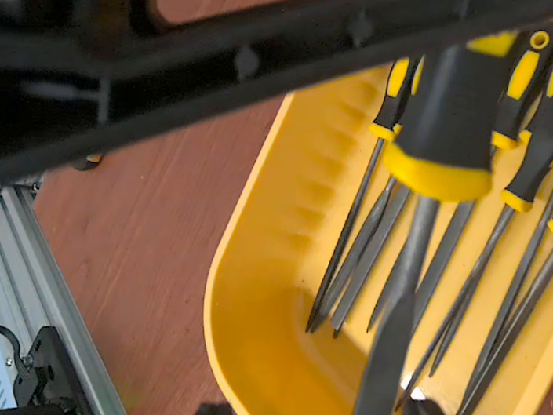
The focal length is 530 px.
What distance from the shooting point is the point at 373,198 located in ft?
0.99

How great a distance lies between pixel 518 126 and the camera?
0.24 meters

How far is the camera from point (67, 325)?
1.690ft

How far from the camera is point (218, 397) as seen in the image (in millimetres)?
369

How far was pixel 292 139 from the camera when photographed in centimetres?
28.5

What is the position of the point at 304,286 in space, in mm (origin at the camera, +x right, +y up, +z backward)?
(18, -43, -327)

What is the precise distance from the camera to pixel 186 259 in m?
0.42

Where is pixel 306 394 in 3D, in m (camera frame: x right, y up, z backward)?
(0.017, -0.088, -0.286)

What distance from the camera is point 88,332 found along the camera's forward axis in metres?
0.50

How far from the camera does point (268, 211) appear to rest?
0.30 meters

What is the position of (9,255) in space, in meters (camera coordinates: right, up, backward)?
(-0.285, -0.044, -0.611)

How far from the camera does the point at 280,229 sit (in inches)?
12.13

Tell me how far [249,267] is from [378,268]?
7.2cm
